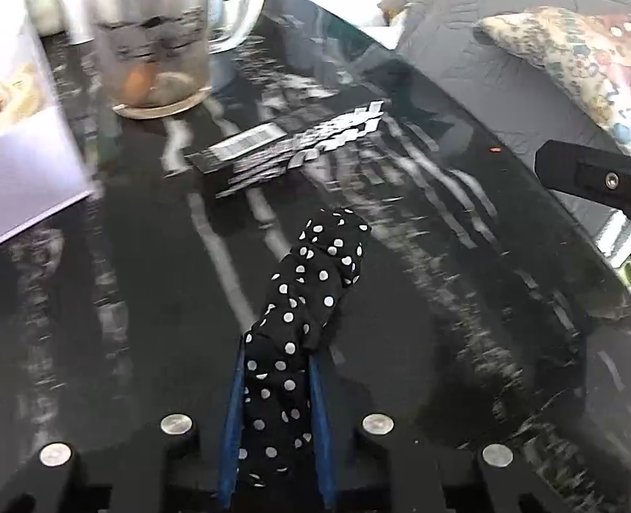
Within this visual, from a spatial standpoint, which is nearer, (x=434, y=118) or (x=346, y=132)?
(x=346, y=132)

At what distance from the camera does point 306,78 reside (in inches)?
10.70

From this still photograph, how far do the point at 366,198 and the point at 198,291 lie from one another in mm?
97

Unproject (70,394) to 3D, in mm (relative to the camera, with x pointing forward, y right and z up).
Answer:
(128, -95, -56)

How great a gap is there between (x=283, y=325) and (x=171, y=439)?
5.0 centimetres

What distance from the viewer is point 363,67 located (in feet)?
0.956

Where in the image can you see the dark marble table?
[467, 261]

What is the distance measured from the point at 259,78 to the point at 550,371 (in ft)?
0.854

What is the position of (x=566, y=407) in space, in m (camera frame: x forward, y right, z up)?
(0.144, 0.115, -0.068)

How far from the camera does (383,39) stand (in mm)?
1565

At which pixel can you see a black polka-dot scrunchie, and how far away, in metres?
[306, 319], 0.119 metres

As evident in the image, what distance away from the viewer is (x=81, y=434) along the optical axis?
0.120 m

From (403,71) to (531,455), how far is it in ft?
0.934

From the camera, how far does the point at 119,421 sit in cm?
12.6

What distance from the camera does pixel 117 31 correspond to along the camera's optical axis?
169mm

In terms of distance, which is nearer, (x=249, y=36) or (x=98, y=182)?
(x=98, y=182)

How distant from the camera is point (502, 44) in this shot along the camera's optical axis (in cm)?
30.8

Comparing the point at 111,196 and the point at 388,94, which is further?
the point at 388,94

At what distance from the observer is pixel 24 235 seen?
0.168 metres
